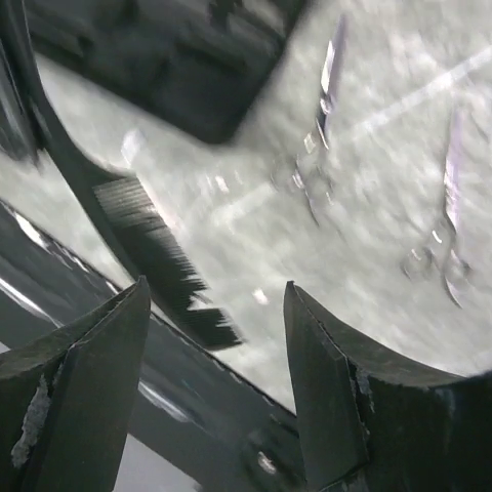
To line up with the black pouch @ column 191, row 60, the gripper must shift left.
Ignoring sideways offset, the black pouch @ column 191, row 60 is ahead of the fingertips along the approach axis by 237mm.
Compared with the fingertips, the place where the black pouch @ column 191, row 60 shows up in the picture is higher.
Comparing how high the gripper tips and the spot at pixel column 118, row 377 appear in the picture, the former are higher.
